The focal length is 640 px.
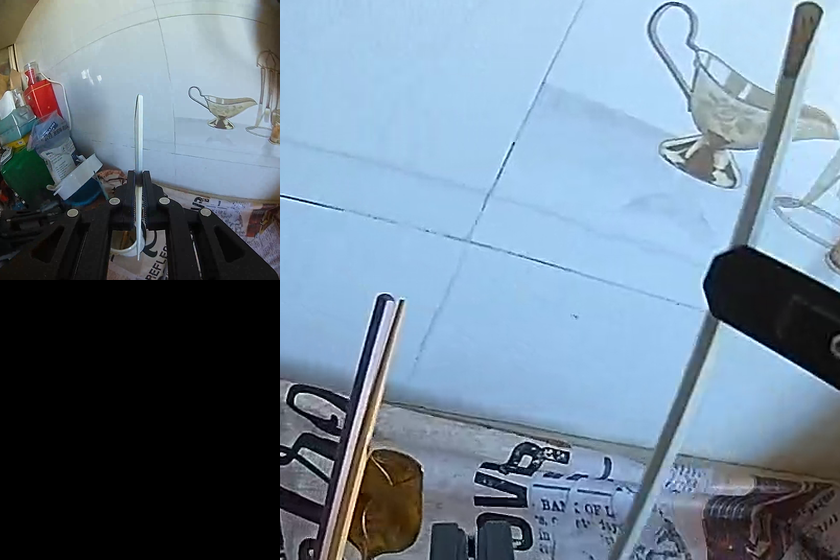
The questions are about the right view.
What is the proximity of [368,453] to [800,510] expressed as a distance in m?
0.46

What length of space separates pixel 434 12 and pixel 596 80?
0.08 m

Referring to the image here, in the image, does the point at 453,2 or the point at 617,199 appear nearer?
the point at 453,2

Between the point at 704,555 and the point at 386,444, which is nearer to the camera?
the point at 386,444

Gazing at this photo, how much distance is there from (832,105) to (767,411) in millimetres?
252

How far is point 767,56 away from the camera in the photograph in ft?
1.00

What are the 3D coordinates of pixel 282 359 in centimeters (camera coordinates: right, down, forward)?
(-16.4, 4.4, 35.4)

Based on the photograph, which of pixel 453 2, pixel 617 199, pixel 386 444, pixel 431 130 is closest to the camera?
pixel 453 2

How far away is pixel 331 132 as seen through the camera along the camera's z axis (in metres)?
0.28

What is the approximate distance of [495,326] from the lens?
0.38 metres

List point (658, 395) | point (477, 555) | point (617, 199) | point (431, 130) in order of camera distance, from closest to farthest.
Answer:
point (477, 555) < point (431, 130) < point (617, 199) < point (658, 395)

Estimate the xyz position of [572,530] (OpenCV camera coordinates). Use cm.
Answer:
(1.2, 17.8, 43.6)

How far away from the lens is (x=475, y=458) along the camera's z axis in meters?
0.40

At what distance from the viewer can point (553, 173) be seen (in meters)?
0.32

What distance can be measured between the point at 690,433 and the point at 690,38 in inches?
11.78

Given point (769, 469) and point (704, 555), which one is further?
point (769, 469)

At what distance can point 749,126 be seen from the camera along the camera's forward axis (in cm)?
32.9

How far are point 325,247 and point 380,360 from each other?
0.389 ft

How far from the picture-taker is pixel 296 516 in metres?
0.34

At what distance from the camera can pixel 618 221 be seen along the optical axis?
0.35m

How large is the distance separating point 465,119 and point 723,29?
13.4cm

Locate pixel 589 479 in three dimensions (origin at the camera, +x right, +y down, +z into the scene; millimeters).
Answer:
(23, 149, 465)

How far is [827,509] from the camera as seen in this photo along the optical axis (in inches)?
21.19
